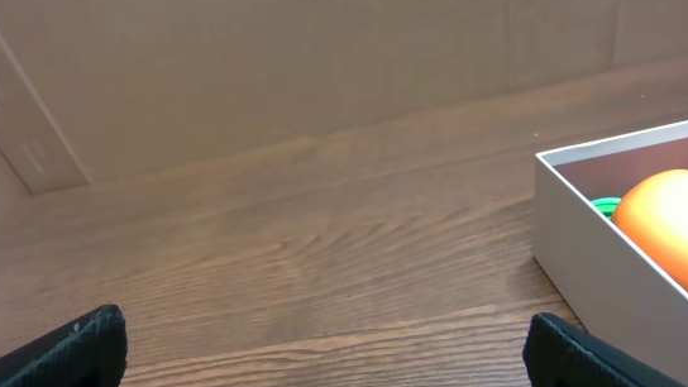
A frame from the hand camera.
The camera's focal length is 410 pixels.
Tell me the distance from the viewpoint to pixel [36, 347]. Around 7.0 cm.
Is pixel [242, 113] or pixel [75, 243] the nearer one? Pixel [75, 243].
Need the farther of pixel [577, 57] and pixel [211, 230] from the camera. Pixel [577, 57].
